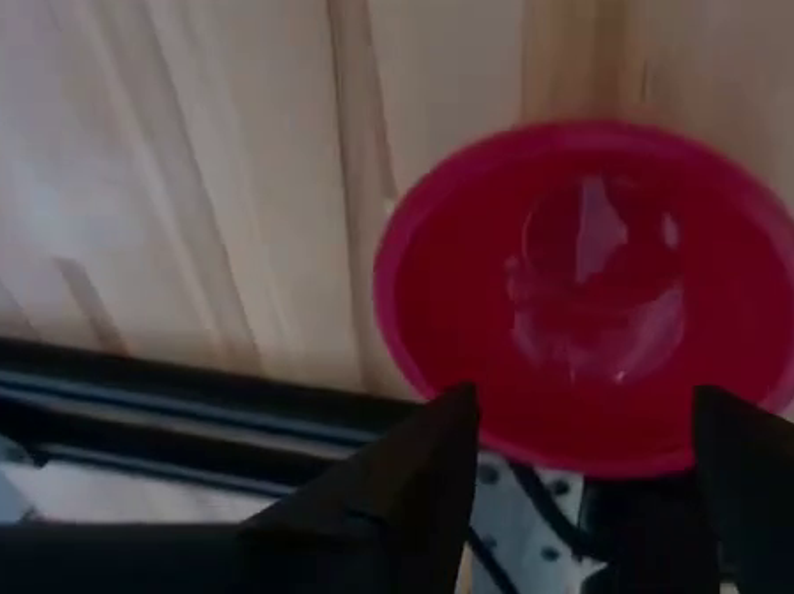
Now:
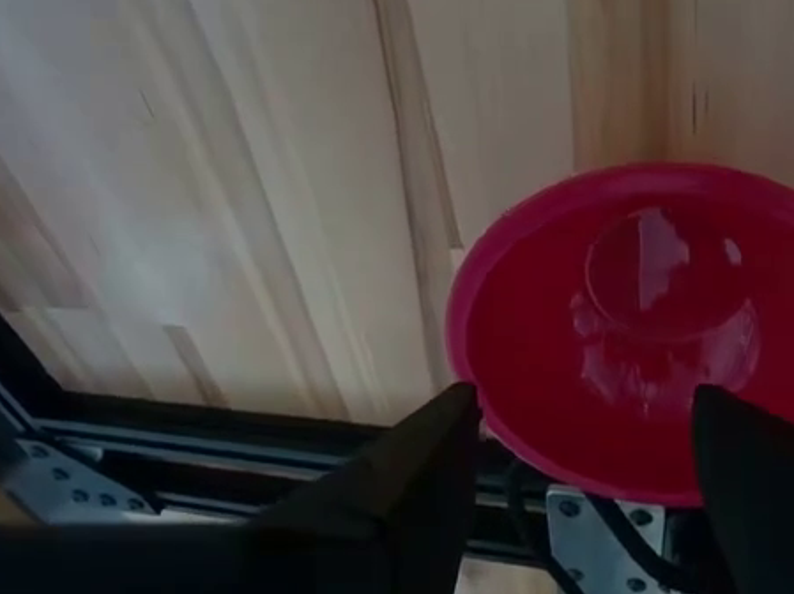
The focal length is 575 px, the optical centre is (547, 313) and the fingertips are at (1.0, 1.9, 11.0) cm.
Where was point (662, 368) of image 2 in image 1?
[592, 336]
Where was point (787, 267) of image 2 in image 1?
[721, 241]
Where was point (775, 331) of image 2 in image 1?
[703, 308]
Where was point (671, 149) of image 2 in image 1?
[620, 111]
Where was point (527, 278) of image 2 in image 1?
[462, 229]
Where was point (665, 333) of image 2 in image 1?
[599, 302]
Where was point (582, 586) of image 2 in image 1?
[496, 553]
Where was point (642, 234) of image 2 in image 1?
[585, 201]
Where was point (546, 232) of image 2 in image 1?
[484, 178]
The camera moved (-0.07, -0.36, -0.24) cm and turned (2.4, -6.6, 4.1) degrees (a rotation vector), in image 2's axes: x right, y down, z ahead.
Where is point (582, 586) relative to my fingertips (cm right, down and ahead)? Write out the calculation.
In image 1: (496, 553)
Lens distortion: small
Corrected for the turn = (496, 553) rotated by (-2.4, 6.6, -4.1) degrees = (580, 582)
Shift in y = 582 - 586 = -4 px, too small to triangulate
Estimated depth ≈ 24.6 cm
Right of the camera = (x - centre x) · depth / focal length = (582 - 547) · 24.6 / 575 = 1.5 cm
Down from the camera = (y - centre y) · depth / focal length = (586 - 313) · 24.6 / 575 = 11.7 cm
From the fingertips = (right, down, depth) - fingertips = (1.5, 11.7, 24.6) - (1.0, 1.9, 11.0) = (0.5, 9.8, 13.6) cm
Between the fingers? no
